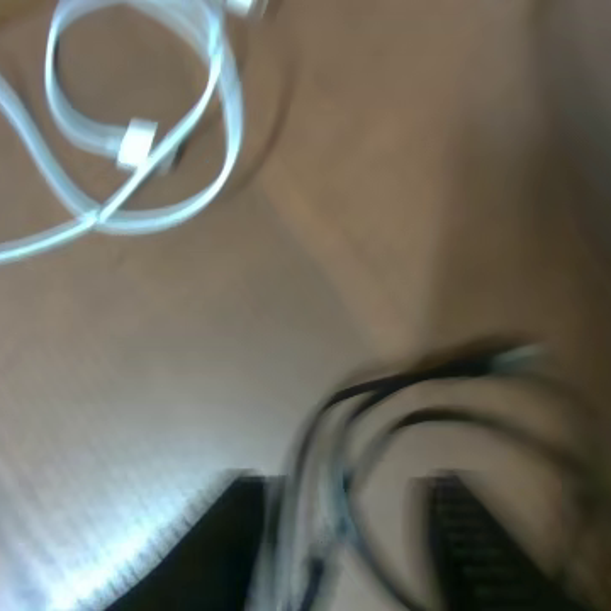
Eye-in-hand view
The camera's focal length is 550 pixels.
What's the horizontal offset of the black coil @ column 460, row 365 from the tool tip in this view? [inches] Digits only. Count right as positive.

2.1

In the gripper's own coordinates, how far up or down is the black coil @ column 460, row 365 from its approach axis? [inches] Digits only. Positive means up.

-2.8

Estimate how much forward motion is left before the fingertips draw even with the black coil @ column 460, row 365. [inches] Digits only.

6.2

